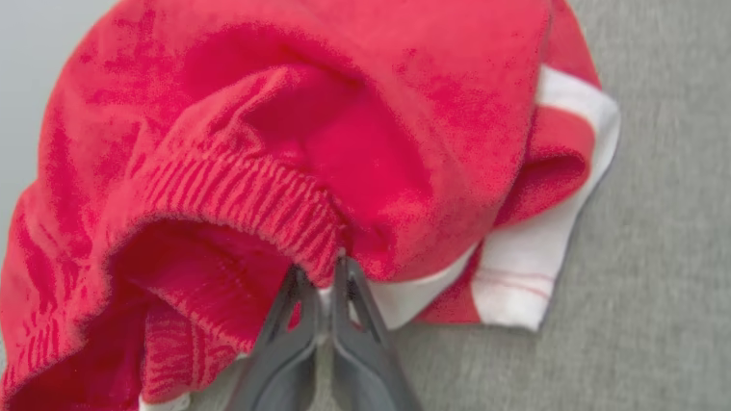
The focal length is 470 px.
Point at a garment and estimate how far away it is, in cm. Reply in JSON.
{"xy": [328, 96], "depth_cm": 10.8}
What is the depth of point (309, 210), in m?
0.10
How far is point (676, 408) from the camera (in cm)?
10.6
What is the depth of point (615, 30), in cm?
17.6
